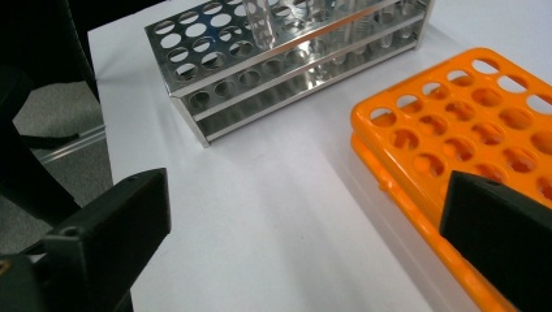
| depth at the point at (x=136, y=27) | 40cm |
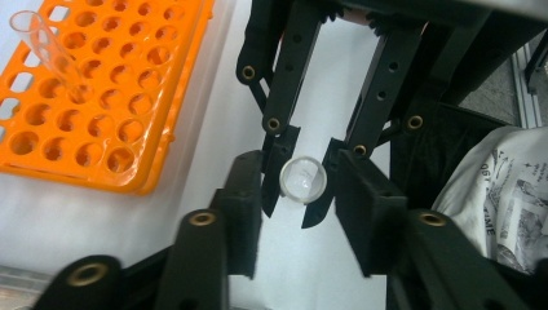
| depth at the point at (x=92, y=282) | 5cm |
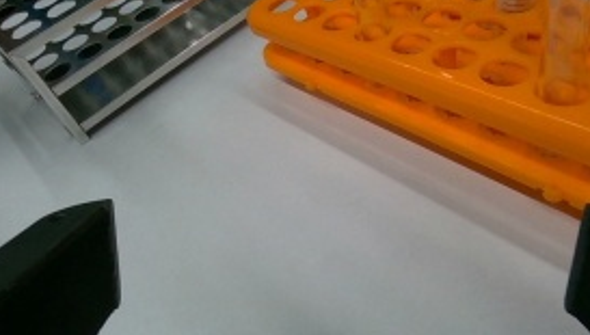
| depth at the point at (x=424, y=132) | 21cm |
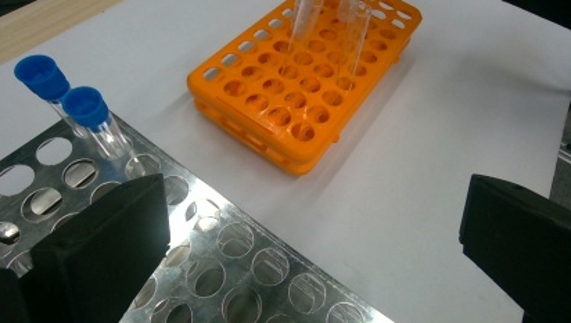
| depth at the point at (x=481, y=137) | 31cm |
